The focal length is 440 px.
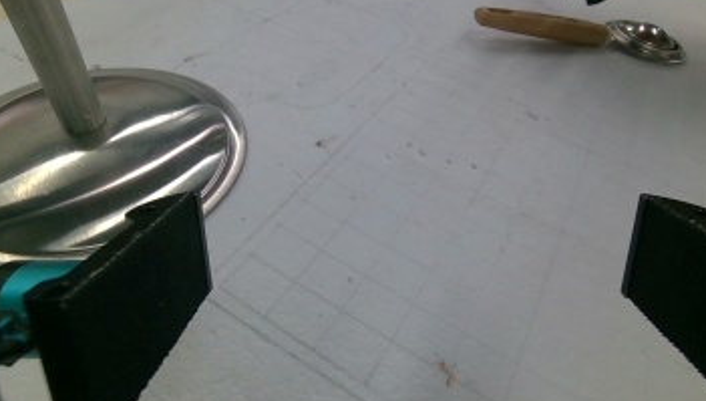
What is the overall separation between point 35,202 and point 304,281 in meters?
0.121

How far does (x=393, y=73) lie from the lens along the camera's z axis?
0.998 ft

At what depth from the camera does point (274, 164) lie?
235 mm

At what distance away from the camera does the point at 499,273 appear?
20.2cm

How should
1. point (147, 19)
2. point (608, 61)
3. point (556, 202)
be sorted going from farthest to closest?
point (608, 61)
point (147, 19)
point (556, 202)

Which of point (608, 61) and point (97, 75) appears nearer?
point (97, 75)

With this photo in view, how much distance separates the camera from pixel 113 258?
0.206ft

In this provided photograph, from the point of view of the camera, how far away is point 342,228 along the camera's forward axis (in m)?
0.211

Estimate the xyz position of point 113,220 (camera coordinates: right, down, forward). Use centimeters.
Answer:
(-10.4, 0.9, 19.5)

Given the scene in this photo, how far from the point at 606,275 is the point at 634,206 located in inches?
2.35

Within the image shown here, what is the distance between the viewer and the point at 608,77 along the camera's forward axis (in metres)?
0.332

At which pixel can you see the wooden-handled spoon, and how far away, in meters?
(576, 33), 0.347 meters

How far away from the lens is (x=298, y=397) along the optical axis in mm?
159

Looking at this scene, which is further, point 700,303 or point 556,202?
point 556,202

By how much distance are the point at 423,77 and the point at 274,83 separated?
104 millimetres

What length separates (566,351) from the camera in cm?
17.9

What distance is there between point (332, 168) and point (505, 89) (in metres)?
0.152

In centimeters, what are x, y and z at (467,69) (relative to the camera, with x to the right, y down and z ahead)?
(8.6, -9.8, 31.9)
